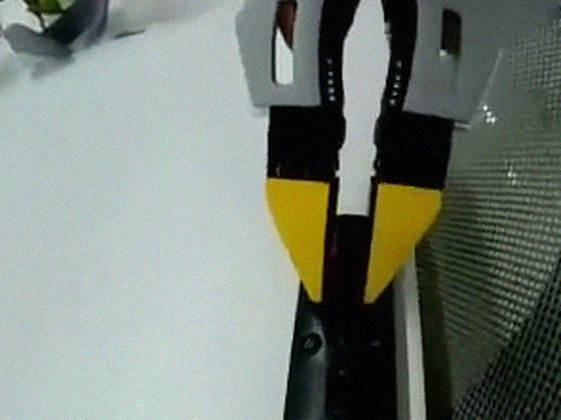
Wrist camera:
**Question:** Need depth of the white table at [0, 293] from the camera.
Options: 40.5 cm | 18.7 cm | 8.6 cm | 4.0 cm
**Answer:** 18.7 cm

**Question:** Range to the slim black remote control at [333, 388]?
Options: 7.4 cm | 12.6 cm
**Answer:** 12.6 cm

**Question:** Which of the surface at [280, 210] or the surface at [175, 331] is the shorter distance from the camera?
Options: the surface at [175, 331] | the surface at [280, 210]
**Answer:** the surface at [280, 210]

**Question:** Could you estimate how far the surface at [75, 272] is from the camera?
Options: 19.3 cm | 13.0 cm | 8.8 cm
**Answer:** 19.3 cm

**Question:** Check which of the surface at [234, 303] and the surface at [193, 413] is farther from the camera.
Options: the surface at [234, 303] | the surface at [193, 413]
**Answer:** the surface at [234, 303]

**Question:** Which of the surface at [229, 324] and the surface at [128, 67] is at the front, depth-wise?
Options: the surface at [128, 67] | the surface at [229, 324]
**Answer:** the surface at [229, 324]

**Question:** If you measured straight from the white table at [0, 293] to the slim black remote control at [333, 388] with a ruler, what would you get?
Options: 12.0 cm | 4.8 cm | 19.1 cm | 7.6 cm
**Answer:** 19.1 cm

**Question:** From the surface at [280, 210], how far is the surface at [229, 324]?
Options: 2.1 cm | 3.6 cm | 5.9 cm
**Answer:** 5.9 cm

